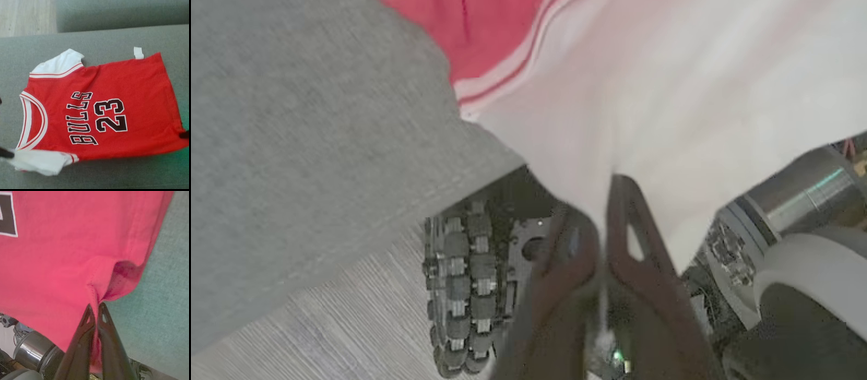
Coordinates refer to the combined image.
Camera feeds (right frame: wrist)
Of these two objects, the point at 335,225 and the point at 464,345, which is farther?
the point at 464,345

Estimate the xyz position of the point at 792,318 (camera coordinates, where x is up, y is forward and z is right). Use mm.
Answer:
(-79, 315, 161)

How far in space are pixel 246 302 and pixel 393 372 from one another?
0.632 meters

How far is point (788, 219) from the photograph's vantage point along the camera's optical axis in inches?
17.16

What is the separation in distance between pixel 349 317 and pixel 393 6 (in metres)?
0.645

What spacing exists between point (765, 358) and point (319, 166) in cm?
27.1

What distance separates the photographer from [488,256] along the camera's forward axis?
45.2cm

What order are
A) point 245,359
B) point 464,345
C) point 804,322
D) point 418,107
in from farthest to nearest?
point 245,359 → point 464,345 → point 804,322 → point 418,107

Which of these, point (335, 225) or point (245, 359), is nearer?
point (335, 225)

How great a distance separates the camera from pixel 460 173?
238 mm

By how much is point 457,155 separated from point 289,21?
0.264 feet

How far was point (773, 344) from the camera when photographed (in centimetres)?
31.9

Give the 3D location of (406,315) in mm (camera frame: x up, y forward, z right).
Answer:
(-169, 774, -164)

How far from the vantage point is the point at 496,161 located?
9.43 inches

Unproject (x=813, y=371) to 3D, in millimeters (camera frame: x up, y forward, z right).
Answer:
(-104, 291, 161)

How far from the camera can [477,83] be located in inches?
7.46

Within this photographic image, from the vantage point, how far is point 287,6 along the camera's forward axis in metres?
0.180

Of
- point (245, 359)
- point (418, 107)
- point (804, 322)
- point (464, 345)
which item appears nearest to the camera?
point (418, 107)

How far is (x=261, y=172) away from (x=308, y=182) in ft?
0.053

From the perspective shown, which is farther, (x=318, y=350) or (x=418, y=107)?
(x=318, y=350)

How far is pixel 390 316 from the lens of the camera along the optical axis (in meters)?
0.768

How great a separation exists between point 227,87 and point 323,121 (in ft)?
0.105

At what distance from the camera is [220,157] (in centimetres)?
20.1
